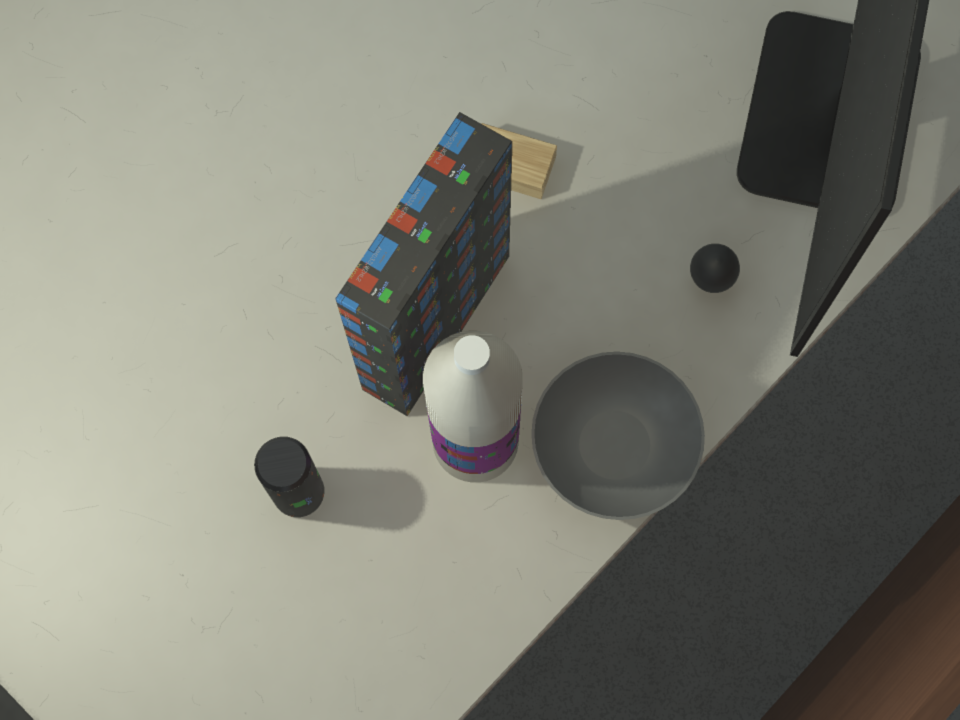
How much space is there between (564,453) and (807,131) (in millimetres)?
442

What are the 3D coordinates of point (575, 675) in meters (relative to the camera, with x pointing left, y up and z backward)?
(-0.138, -0.456, -2.311)

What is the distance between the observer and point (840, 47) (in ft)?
5.716

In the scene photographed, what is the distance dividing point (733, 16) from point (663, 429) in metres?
0.480

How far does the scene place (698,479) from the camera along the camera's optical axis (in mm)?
2391

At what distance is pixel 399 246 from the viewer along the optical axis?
4.516ft

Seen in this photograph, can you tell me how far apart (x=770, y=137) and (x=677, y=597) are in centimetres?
86.0

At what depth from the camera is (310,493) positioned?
1.540m

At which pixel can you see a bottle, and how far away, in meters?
(474,404), 1.376 meters

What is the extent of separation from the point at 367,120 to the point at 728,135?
0.390 m

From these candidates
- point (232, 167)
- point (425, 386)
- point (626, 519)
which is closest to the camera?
point (425, 386)

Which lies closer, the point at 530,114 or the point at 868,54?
the point at 868,54

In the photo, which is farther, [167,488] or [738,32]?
[738,32]

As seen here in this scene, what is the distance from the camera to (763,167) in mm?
1703

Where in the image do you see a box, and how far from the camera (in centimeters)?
(430,262), 137.2 centimeters

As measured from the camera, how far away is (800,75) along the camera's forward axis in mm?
1733

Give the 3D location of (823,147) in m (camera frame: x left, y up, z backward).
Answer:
(-0.367, 0.227, -1.709)

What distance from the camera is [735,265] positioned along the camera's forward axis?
1.637m

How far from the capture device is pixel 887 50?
4.408 ft
